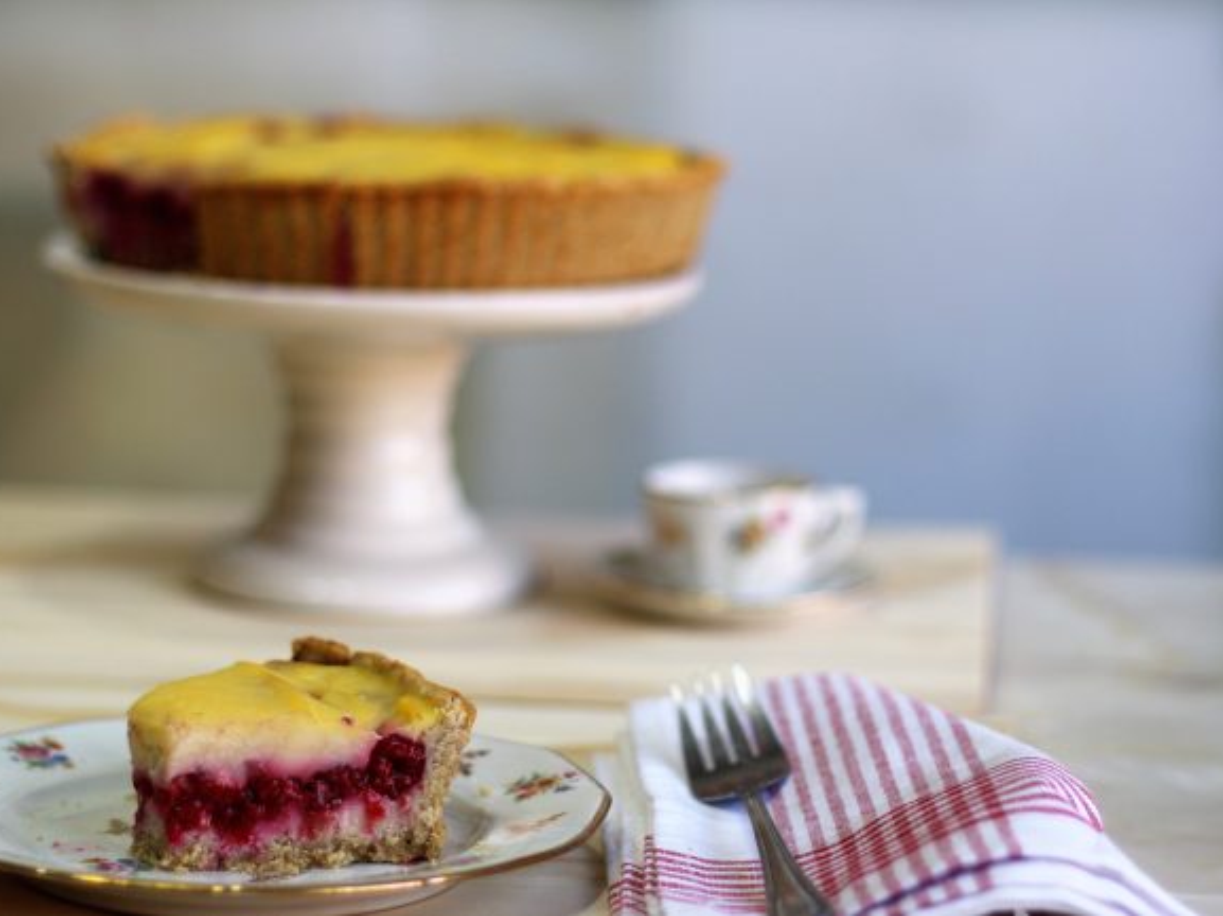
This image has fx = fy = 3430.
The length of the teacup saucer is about 0.1 m.
